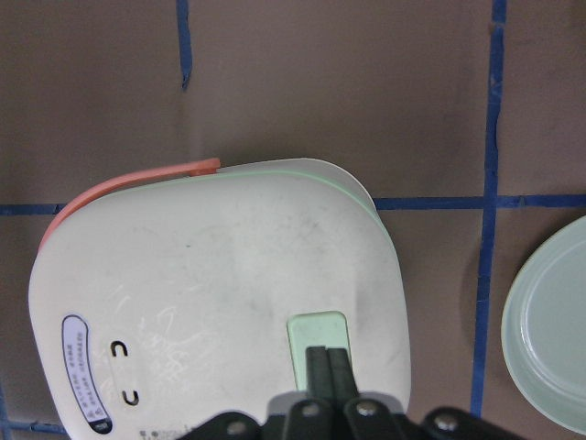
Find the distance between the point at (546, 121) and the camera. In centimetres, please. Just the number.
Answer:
32.1
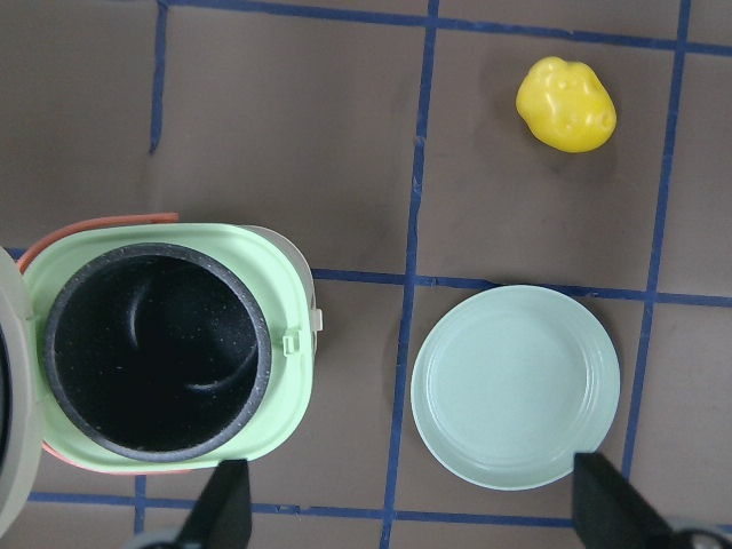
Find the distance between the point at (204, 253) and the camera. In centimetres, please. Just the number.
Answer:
32.2
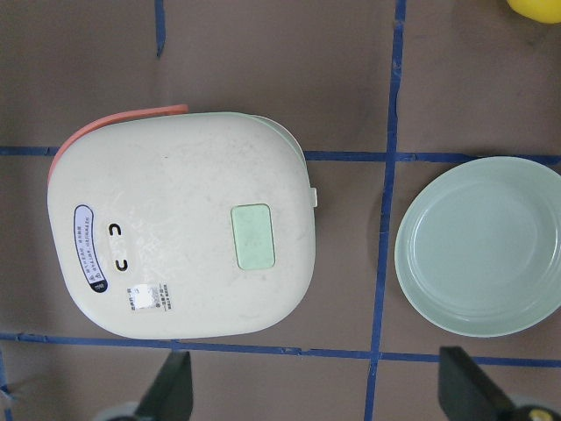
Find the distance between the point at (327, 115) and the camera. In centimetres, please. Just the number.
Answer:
42.9
